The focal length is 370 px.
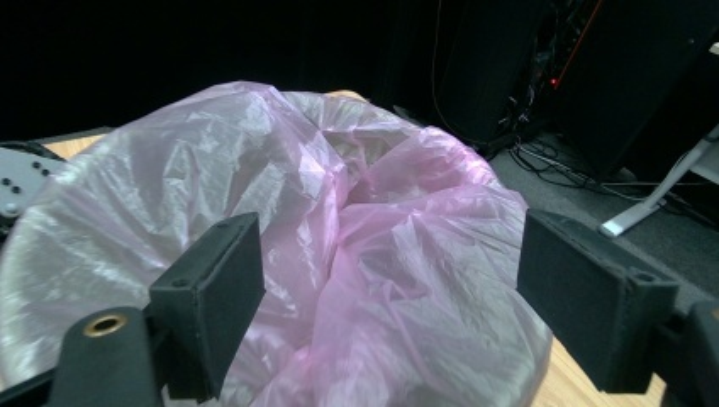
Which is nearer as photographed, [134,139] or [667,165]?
[134,139]

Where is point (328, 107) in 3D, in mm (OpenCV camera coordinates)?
(-19, -58, 225)

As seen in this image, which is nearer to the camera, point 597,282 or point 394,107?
point 597,282

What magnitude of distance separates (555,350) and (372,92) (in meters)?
1.392

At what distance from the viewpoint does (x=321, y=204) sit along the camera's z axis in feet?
0.645

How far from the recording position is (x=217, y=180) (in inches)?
6.81

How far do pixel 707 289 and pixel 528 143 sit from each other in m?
0.941

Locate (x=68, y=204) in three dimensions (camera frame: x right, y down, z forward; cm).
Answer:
(-11.8, 0.0, 14.9)

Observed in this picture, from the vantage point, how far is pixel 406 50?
58.82 inches

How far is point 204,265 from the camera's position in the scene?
0.232 feet

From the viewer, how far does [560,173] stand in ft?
5.813

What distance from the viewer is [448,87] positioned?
158.2 centimetres

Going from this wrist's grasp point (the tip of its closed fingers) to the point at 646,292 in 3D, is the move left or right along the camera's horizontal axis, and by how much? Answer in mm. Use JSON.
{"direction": "right", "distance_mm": 40}

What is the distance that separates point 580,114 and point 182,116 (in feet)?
6.259

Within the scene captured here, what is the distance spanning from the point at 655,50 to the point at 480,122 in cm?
64.0

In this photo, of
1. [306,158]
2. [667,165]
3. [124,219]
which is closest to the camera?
[124,219]

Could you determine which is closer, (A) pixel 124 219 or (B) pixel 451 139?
(A) pixel 124 219

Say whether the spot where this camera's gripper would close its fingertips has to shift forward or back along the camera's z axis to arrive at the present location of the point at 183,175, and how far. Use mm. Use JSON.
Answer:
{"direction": "forward", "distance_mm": 56}

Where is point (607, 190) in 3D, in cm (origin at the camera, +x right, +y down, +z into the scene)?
(116.7, -5.9, 171.5)

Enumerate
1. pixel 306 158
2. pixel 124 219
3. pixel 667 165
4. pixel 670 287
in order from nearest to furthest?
pixel 670 287 → pixel 124 219 → pixel 306 158 → pixel 667 165

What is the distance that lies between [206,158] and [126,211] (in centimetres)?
4.1

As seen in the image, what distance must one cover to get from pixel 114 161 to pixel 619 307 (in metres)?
0.189

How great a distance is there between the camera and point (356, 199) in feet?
0.784

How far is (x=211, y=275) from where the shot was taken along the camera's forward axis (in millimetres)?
69

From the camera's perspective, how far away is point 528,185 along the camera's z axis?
1.665m

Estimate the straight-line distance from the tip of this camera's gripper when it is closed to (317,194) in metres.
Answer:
0.090

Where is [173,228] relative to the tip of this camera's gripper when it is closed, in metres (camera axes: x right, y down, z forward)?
(-0.090, 0.004, 0.048)
